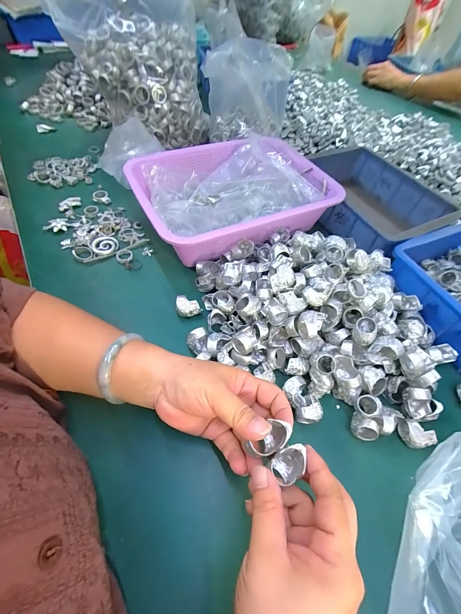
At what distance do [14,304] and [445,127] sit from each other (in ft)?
3.524

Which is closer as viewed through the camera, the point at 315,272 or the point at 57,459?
the point at 57,459

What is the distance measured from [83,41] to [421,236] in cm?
62.0

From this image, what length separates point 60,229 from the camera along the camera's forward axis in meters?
0.435

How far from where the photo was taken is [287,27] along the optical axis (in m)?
1.162

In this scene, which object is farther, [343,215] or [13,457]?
[343,215]

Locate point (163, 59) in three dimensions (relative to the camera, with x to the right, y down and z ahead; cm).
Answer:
(-11.3, -41.5, 46.8)

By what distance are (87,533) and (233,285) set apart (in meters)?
0.265

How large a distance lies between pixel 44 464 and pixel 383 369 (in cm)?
32.5

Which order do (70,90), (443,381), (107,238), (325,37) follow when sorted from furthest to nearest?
(325,37) > (70,90) > (107,238) > (443,381)

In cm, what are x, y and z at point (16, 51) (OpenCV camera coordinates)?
(-65.2, -77.5, 84.7)

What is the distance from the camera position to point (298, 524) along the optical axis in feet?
0.630

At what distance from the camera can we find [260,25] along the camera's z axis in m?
1.048

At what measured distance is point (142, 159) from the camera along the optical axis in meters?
0.440

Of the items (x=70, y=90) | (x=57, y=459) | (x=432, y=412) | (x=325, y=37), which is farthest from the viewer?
(x=325, y=37)

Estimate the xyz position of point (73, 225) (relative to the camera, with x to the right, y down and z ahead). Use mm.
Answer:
(-255, -132, 445)

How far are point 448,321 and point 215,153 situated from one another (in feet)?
1.463

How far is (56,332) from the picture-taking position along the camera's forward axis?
25.7 centimetres

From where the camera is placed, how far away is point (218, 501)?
0.248 metres

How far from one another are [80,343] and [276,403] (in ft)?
0.628

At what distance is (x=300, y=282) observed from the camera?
320 mm

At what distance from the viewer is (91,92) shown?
0.670 meters

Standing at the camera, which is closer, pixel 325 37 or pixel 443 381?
pixel 443 381
